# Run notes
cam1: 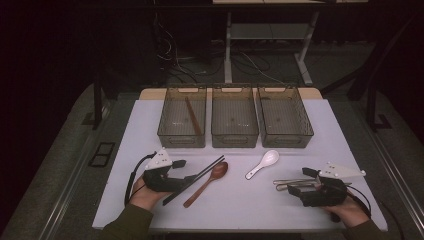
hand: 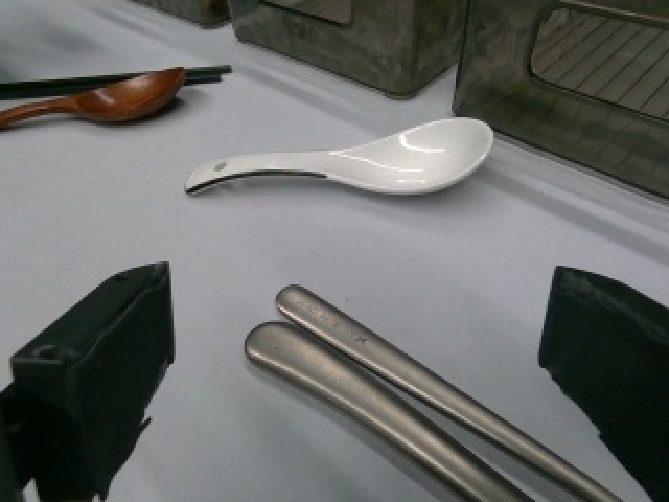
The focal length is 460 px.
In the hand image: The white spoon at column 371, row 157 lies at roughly 19.8 cm from the camera.
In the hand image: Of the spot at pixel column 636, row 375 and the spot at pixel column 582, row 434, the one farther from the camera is the spot at pixel column 582, row 434.
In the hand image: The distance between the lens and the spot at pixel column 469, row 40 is 19.9 cm.
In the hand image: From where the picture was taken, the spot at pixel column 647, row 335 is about 7.0 cm away.
